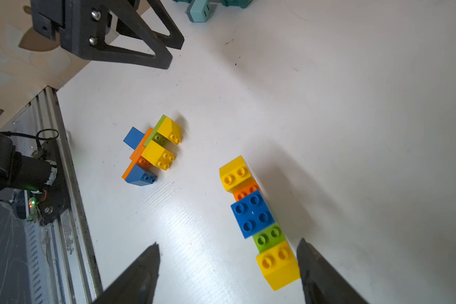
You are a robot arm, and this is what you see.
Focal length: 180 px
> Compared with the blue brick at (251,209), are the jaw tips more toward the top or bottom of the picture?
The jaw tips are closer to the bottom edge than the blue brick at (251,209).
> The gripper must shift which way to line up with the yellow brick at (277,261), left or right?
Right, no doubt.
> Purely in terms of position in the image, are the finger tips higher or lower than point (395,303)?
In the image, the finger tips appear higher than point (395,303).
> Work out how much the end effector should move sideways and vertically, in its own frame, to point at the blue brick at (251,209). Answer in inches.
Shift 0.9 in to the right and 1.2 in down.
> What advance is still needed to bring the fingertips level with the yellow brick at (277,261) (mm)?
41 mm in the pointing direction.
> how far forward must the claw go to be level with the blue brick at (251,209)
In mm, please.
Around 68 mm forward.
